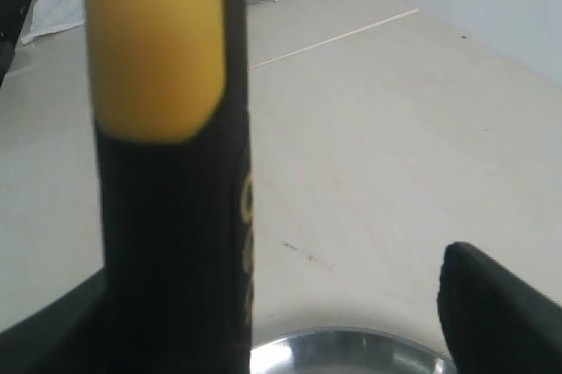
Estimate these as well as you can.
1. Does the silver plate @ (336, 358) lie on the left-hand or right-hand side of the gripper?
right
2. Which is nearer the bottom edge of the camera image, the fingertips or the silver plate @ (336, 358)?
the silver plate @ (336, 358)
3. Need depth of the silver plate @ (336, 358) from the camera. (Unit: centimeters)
34.4cm
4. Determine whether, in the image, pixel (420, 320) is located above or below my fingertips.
below
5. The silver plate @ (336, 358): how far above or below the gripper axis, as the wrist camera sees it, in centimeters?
down by 19.4cm
